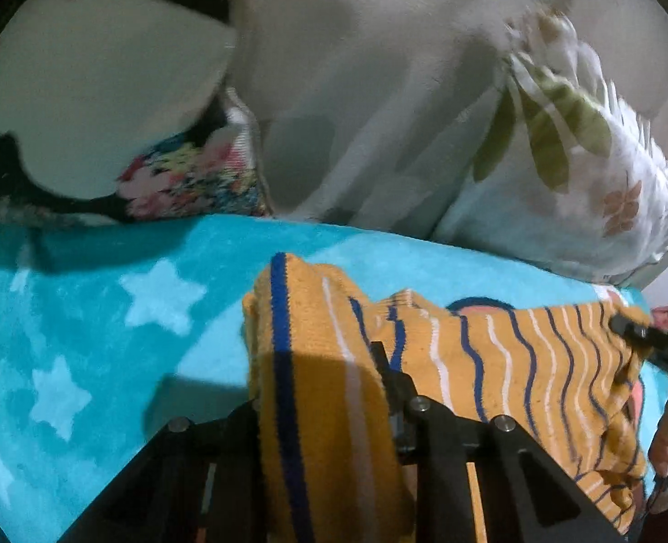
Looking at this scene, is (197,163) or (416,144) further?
(416,144)

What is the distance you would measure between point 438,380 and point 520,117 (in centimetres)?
16.5

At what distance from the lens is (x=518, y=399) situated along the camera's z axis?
0.416 ft

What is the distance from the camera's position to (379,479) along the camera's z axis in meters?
0.051

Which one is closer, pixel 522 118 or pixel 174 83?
pixel 174 83

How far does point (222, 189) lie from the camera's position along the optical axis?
0.581 ft

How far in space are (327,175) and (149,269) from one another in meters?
0.160

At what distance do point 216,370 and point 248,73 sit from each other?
0.185 meters

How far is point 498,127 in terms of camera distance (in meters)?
0.145

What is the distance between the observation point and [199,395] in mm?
122

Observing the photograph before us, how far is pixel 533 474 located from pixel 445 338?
0.101 metres

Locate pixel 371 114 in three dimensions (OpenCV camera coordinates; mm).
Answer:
(26, -113, 179)

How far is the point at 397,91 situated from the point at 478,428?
0.194m

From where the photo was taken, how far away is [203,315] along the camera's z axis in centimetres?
14.7

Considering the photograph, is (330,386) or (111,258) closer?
(330,386)

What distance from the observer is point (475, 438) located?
0.059 meters

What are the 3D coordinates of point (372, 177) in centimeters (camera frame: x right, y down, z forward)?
(3.3, -8.1, 22.9)

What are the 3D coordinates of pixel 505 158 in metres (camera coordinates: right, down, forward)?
(0.119, -0.080, 0.158)

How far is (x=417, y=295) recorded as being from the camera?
17.0 centimetres

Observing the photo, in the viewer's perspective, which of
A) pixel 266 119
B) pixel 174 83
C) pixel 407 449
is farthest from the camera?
pixel 266 119

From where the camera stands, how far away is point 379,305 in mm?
164

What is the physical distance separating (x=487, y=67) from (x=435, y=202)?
13.4 cm

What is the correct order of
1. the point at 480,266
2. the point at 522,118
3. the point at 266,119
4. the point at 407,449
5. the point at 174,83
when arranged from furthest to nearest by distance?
the point at 480,266, the point at 266,119, the point at 522,118, the point at 174,83, the point at 407,449
